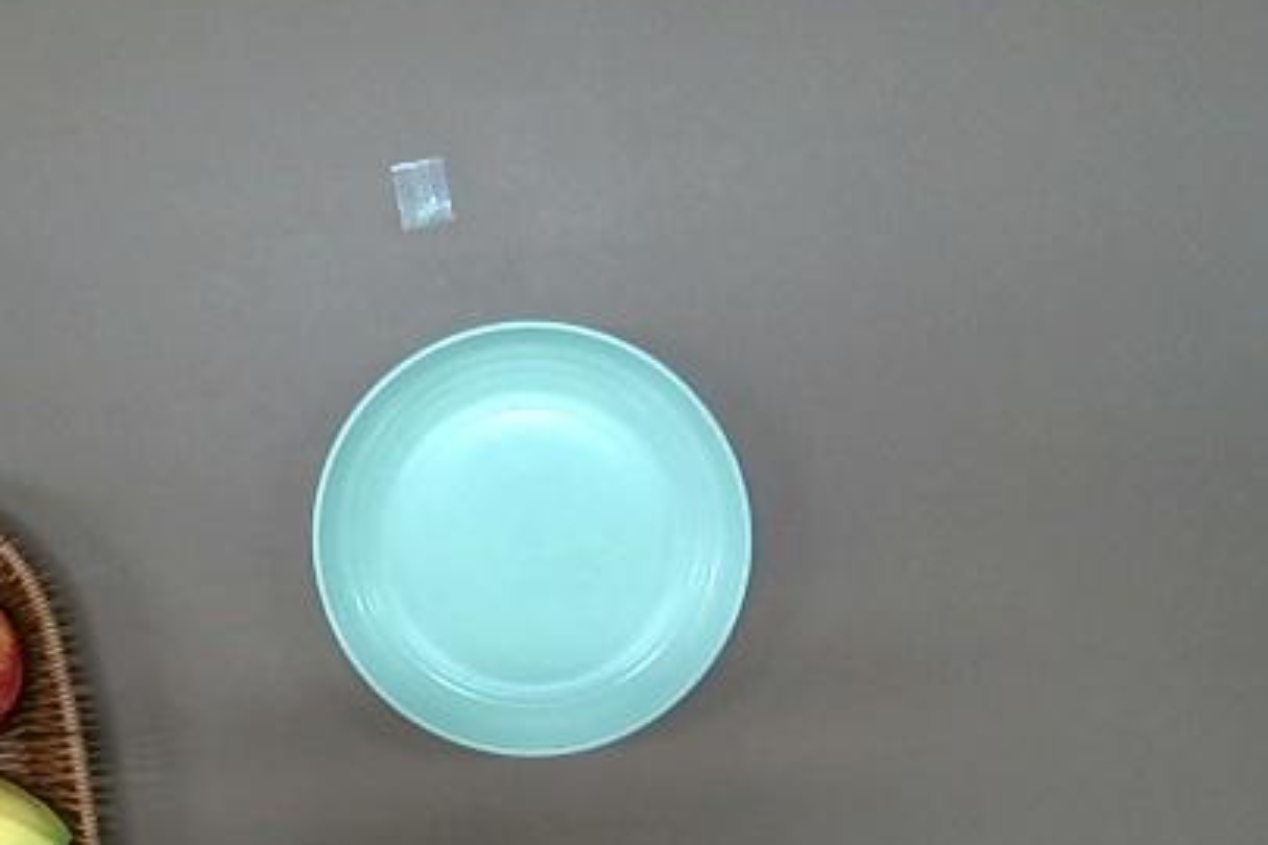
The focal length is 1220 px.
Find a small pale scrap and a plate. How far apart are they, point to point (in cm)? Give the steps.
Small pale scrap: at (421, 179), depth ~ 56.0 cm
Plate: at (530, 517), depth ~ 56.7 cm
Gap across the image ~ 16.4 cm
Depth gap = 56.7 - 56.0 = 0.7 cm
Distance = sqrt(gap across the image**2 + depth gap**2) = sqrt(16.4**2 + 0.7**2) = 16.4 cm
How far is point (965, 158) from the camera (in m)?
0.547
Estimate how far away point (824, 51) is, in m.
0.546
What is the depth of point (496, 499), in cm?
56.7
